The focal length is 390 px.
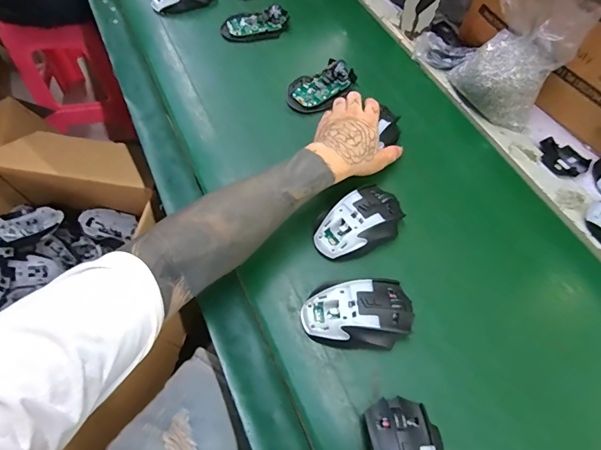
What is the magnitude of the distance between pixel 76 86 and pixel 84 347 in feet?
5.861

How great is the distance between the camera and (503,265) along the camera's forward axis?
30.05 inches

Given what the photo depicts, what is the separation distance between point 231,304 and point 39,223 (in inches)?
19.95

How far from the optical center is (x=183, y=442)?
0.425 metres

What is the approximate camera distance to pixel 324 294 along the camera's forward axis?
42.1cm

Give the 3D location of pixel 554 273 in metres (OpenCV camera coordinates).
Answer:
(0.450, 0.088, 0.711)

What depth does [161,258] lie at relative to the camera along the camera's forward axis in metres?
0.328

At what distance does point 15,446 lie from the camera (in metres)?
0.199

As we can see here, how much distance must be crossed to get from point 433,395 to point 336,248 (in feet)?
1.525

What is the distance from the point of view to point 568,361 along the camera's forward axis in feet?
2.163

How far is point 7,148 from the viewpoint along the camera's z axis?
2.513ft

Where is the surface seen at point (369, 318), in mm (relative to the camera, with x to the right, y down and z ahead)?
(70, 96, 402)

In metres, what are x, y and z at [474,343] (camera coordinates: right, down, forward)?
(0.335, 0.231, 0.765)

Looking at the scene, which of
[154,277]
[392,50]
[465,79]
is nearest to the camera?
[154,277]

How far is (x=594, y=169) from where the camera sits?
540 millimetres

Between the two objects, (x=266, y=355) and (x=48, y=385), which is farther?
(x=266, y=355)

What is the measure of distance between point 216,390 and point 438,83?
0.557 metres

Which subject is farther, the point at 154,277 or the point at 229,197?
the point at 229,197

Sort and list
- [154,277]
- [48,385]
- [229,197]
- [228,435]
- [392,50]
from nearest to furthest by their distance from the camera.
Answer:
[48,385] < [154,277] < [229,197] < [228,435] < [392,50]

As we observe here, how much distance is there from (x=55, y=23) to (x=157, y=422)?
1.203m

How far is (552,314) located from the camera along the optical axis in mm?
702

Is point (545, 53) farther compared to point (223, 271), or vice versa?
point (545, 53)

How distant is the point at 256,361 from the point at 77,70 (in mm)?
1712
